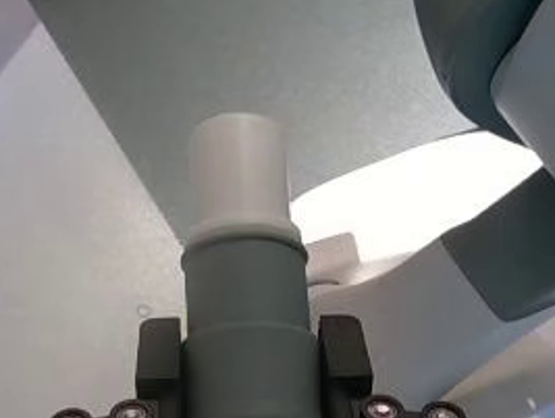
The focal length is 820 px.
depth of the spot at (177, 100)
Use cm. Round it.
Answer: around 156 centimeters
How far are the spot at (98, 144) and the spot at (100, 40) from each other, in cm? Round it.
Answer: around 133 centimeters
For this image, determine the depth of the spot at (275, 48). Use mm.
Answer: around 1669 millimeters
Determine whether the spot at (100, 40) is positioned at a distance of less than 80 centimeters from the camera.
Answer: no
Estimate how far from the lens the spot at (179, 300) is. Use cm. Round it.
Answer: around 30 centimeters
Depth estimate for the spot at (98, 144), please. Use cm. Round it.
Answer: around 33 centimeters
